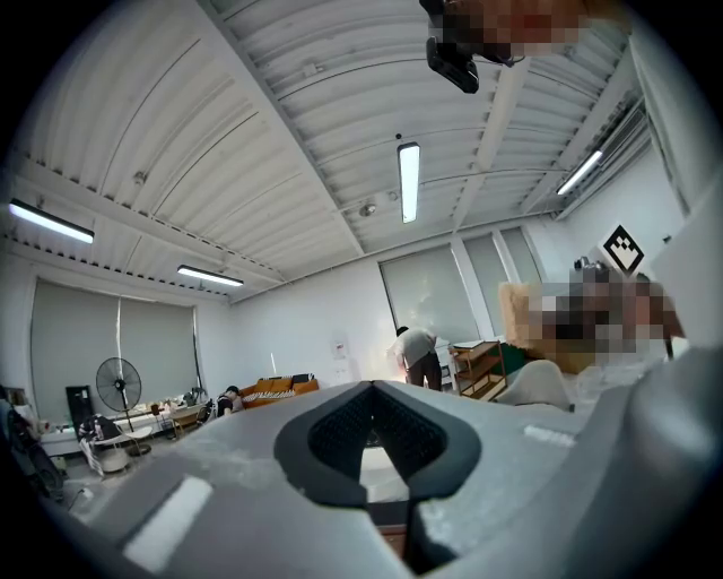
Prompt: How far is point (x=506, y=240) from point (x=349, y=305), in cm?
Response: 345.8

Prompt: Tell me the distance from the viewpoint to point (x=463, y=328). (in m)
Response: 2.814

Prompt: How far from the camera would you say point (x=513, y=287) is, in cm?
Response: 19.5

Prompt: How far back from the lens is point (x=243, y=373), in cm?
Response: 341.5

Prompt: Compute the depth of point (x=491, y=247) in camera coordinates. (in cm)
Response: 288.7

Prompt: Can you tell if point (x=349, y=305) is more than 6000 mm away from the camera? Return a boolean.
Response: False

